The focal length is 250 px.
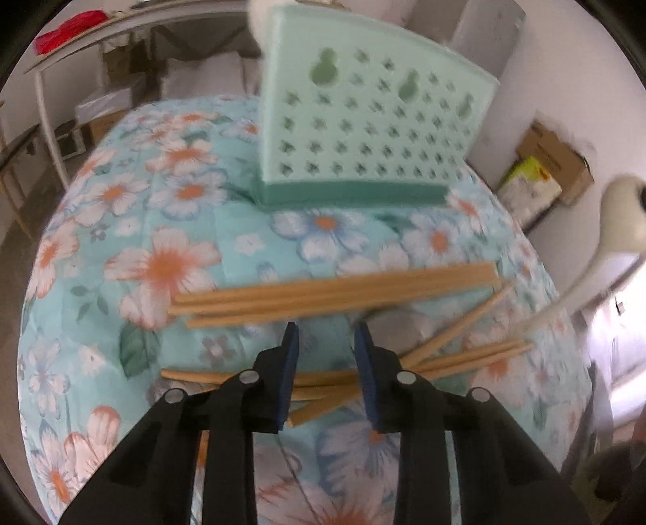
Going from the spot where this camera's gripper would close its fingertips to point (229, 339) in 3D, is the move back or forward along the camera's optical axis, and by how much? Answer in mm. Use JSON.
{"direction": "back", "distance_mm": 19}

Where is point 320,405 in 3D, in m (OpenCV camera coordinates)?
(-0.001, 0.058, 0.097)

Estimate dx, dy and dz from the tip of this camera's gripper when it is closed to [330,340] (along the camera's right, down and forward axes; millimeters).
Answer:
(4, 0, -6)

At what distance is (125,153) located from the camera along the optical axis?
16.5cm

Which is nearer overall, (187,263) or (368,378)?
(368,378)

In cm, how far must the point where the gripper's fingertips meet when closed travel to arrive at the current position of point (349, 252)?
5.5

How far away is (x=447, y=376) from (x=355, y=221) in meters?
0.119

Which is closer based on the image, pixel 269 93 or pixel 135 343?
pixel 135 343

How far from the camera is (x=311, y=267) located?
144mm

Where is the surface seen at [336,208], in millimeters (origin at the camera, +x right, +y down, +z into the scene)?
(10, -46, 176)

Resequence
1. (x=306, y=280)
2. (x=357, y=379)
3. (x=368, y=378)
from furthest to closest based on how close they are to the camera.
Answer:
1. (x=306, y=280)
2. (x=357, y=379)
3. (x=368, y=378)

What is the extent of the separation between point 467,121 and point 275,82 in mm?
154

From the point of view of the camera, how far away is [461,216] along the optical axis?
0.215 meters

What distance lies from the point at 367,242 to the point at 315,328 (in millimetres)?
68

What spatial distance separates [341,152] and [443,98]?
0.294 feet

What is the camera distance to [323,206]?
175 millimetres

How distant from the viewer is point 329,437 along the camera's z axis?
9.1 cm

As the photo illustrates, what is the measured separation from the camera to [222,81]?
879 mm

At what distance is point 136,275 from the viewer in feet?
0.357

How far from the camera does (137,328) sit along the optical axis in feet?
0.309

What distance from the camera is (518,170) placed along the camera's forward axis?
3.184ft

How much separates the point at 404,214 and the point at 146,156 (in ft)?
0.779

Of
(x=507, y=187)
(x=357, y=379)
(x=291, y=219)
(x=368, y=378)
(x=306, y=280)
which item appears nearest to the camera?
(x=368, y=378)

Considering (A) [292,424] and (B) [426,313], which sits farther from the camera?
(B) [426,313]

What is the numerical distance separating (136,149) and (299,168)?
17.9 centimetres

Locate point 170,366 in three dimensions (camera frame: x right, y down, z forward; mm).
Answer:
(-70, 43, 92)

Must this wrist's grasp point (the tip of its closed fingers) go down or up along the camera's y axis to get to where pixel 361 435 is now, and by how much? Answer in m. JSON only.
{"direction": "down", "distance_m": 0.040}
